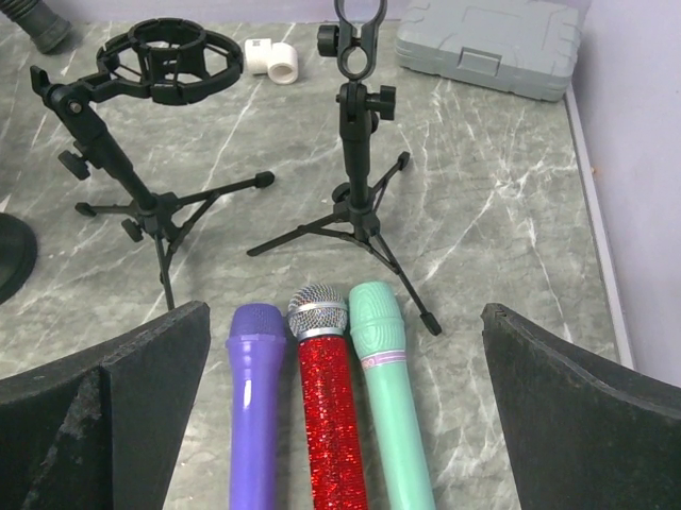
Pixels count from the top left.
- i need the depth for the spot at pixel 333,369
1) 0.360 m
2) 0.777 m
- 1)
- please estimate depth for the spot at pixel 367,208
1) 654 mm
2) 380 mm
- 2)
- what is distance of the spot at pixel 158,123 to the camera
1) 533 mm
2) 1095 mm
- 1)
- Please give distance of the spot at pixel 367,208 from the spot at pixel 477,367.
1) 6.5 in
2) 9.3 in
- 1)
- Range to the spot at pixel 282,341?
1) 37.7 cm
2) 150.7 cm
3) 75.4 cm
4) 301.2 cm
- 1)
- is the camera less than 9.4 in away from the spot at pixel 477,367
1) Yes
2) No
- 2)
